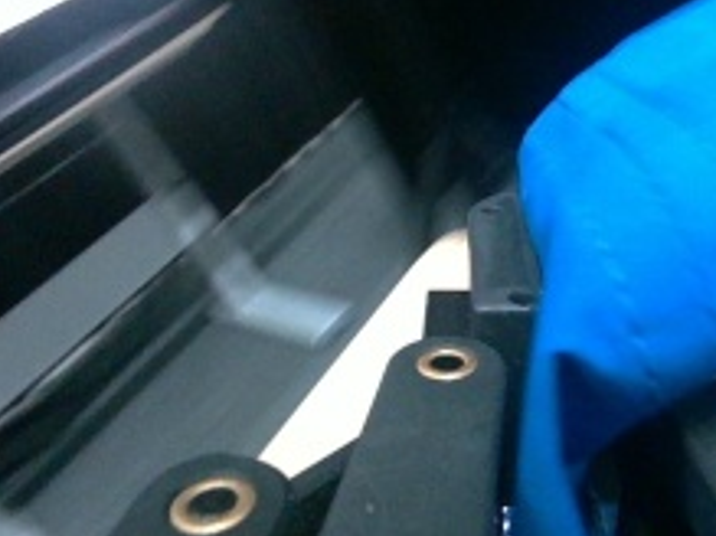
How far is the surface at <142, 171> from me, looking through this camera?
181.8 centimeters

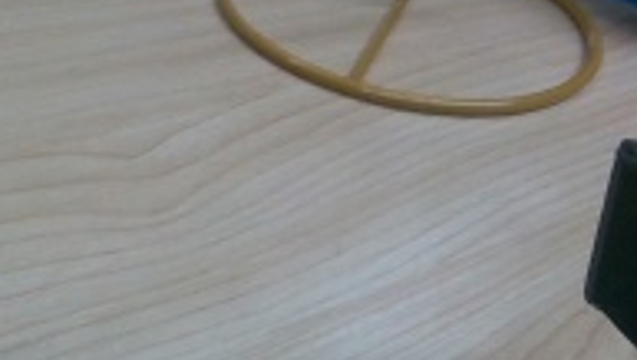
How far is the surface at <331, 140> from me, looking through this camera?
23.7 centimeters

